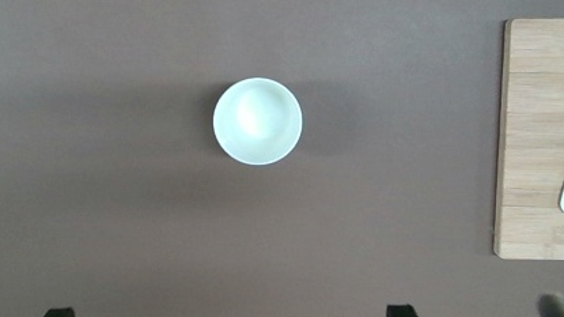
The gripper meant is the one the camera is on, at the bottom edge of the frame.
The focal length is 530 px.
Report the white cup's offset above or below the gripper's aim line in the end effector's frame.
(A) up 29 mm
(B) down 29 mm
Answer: A
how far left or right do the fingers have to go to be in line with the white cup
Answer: right 6 mm
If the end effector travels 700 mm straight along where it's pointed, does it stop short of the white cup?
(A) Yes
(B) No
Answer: B
